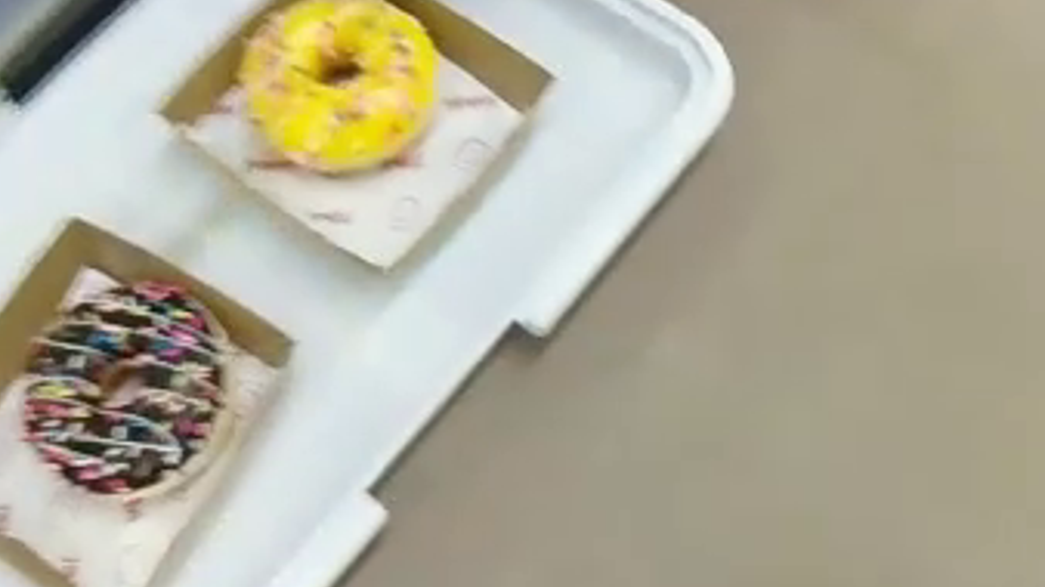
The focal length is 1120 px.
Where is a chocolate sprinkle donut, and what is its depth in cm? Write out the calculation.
Position in the image: (128, 372)
Edge pixels: (118, 494), (131, 287)
Span in pixels = √((131 - 118)² + (494 - 287)²) = 207 px
Actual span ≈ 8.8 cm
Depth = focal length × actual span / span in pixels = 1120 × 8.8 / 207 = 47.6 cm
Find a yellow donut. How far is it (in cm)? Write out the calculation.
Position in the image: (341, 66)
Edge pixels: (242, 81), (434, 81)
Span in pixels = 434 - 242 = 192 px
Actual span ≈ 9.0 cm
Depth = focal length × actual span / span in pixels = 1120 × 9.0 / 192 = 52.5 cm
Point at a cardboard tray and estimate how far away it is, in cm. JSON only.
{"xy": [81, 248], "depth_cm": 49.2}
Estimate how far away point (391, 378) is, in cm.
48.5
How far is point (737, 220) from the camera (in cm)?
51.9
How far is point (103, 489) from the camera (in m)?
0.45
